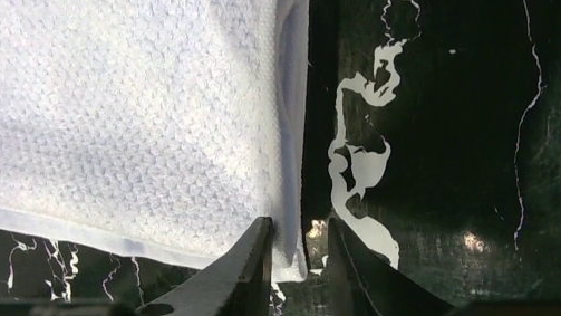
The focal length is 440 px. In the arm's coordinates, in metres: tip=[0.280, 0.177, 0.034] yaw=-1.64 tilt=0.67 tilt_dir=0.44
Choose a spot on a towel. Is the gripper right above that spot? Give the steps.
Towel: pixel (125, 49)
Where the gripper would land: (299, 229)
Gap right in the image ≈ -0.062 m
Gap up in the image ≈ 0.060 m
Image right, in the arm's axes = (cos(yaw), sin(yaw)) = (cos(-1.64), sin(-1.64)) = (-0.069, -0.998)
Image up, in the arm's axes = (-sin(yaw), cos(yaw)) = (0.998, -0.069)
Move = gap right · image right + gap up · image up = -0.062 · (-0.069, -0.998) + 0.060 · (0.998, -0.069) = (0.064, 0.058) m
New position = tip + move = (0.280, 0.177) + (0.064, 0.058) = (0.344, 0.235) m
Length of the move = √(0.064² + 0.058²) = 0.086 m
Lined up (within 0.02 m)? 0.086 ≥ 0.02, so no
